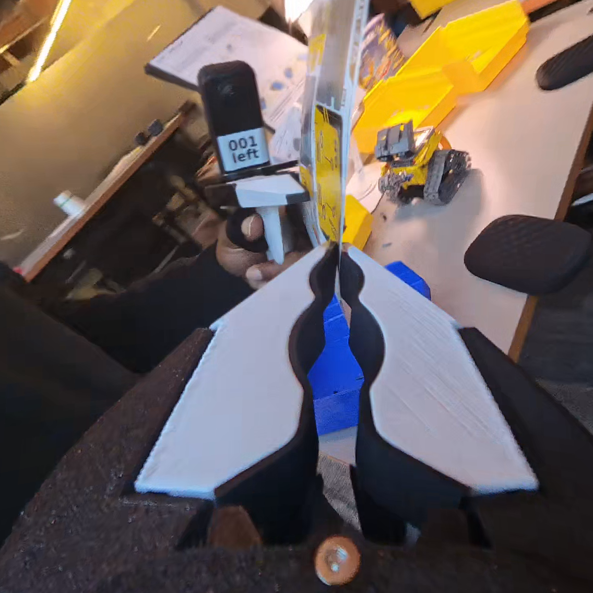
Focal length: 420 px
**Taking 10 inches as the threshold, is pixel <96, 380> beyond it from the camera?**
Yes

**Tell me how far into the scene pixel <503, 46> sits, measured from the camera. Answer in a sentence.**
The depth is 38.3 inches.

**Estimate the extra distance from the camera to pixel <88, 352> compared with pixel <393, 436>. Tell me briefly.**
Roughly 12.6 inches farther from the camera.

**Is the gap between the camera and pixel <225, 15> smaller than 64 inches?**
Yes

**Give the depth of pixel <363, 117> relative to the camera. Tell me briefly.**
49.2 inches, roughly.

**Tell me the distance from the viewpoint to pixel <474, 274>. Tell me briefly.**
About 25.7 inches.

